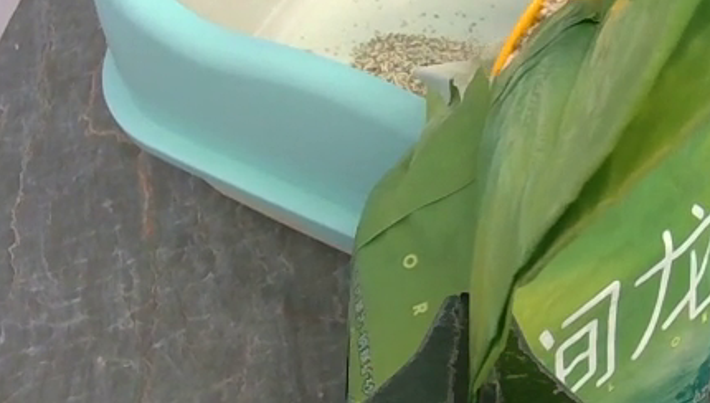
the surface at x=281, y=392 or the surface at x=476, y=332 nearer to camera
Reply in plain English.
The surface at x=476, y=332, by the look of it.
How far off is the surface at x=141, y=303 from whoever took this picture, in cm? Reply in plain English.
The camera is 45.1 cm from the surface at x=141, y=303.
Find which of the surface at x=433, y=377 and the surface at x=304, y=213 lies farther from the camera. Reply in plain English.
The surface at x=304, y=213 is farther.
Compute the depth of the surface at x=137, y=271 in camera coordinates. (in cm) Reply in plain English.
46.3 cm.
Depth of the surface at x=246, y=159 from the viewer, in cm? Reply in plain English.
About 36.4 cm from the camera.
